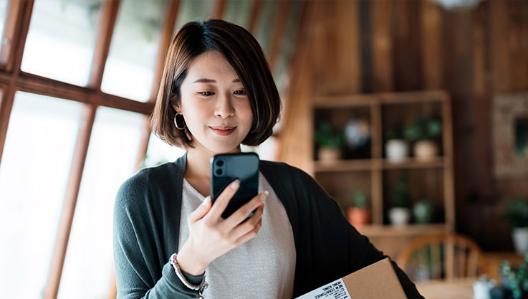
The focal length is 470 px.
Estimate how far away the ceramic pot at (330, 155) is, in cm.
446.1
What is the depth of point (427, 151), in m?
4.254
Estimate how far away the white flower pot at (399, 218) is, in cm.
426.6
